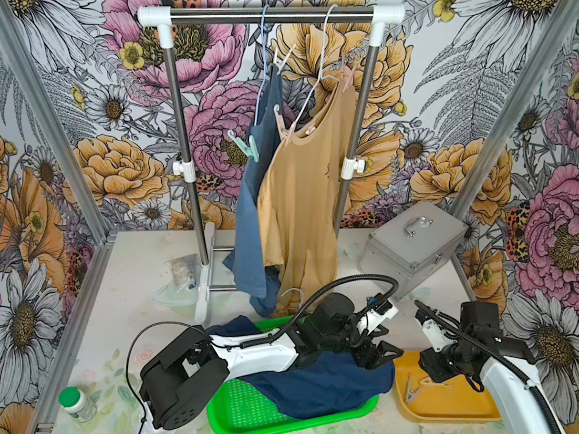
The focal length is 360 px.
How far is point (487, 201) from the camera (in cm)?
106.6
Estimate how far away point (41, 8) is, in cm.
77.9
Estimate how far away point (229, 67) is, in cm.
87.5
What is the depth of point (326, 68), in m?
0.878
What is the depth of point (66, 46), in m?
0.833
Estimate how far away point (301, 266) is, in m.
0.971
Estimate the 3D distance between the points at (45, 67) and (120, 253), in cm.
55.2
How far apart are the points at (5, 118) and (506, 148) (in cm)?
124.6
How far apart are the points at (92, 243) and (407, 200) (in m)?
1.062
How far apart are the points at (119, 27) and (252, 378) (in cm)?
86.3
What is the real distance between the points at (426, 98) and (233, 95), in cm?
49.4
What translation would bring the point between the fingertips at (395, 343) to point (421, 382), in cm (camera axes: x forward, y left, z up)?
9.9, -10.2, -11.9
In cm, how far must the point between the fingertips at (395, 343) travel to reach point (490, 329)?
19.5
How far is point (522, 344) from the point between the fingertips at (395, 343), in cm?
25.1
